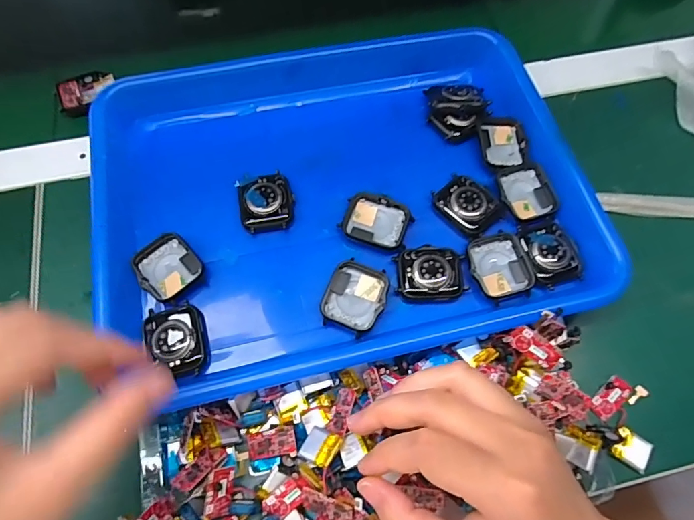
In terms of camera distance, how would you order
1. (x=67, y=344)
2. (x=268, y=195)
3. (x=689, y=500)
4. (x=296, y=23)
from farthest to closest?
(x=296, y=23) → (x=689, y=500) → (x=268, y=195) → (x=67, y=344)

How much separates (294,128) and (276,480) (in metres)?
0.248

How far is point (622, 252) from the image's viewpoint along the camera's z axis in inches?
11.17

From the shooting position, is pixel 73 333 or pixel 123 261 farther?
pixel 123 261

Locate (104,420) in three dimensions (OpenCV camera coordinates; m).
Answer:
(-0.094, 0.063, 0.174)

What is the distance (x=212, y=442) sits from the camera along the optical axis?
0.822ft

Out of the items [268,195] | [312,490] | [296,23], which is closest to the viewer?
[312,490]

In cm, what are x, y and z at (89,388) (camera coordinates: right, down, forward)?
(-10.0, 5.0, 17.3)

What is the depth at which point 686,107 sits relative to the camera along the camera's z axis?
368 mm

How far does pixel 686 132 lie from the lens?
0.370 meters

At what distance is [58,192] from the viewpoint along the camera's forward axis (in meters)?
0.352

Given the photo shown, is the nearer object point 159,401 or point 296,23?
point 159,401

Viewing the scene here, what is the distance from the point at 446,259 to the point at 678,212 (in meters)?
0.191

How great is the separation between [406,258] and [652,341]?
9.97 inches

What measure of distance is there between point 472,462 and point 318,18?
93.69 inches

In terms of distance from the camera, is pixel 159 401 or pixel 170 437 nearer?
pixel 159 401

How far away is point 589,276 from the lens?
29.1cm

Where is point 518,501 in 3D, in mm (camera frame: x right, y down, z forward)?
(67, 95, 174)

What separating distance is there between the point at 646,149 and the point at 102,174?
42.9 cm

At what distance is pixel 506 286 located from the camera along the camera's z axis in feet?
0.967

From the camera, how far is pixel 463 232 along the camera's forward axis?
0.309m

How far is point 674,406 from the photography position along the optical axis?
366 mm

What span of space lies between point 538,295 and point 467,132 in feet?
0.444
